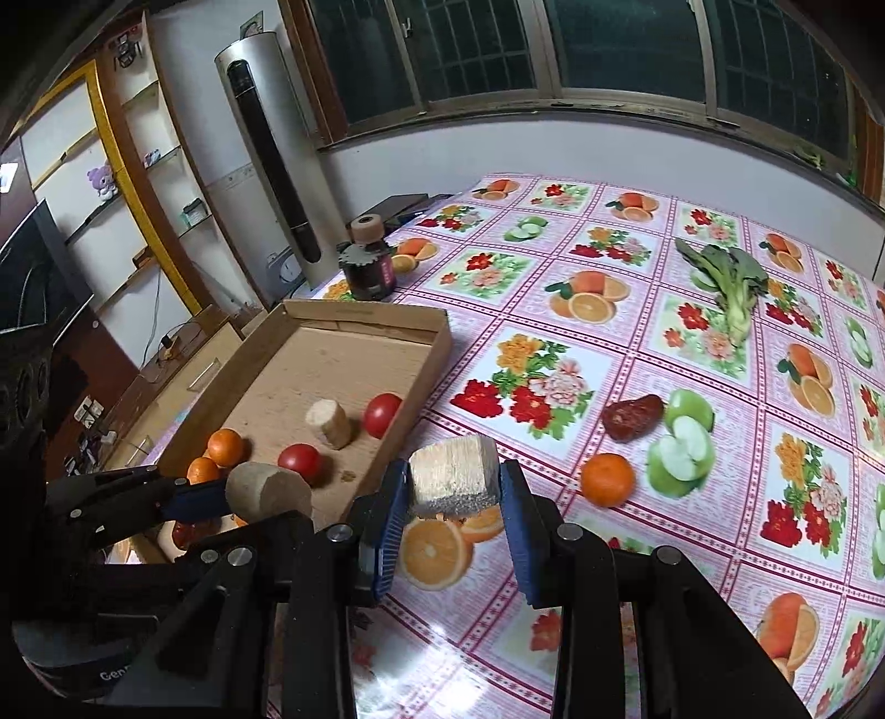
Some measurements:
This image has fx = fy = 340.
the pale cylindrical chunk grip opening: 2.9 centimetres
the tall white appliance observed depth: 127.4 centimetres
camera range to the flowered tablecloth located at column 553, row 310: 30.2 centimetres
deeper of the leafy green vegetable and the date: The leafy green vegetable
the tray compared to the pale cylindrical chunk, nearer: The pale cylindrical chunk
